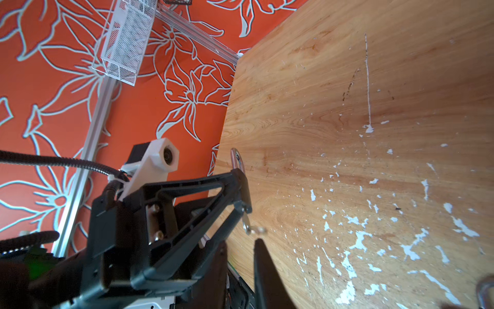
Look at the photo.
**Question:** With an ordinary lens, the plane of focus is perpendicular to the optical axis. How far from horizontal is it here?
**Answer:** roughly 57 deg

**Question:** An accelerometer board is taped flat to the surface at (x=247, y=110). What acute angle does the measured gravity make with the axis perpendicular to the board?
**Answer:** roughly 0 deg

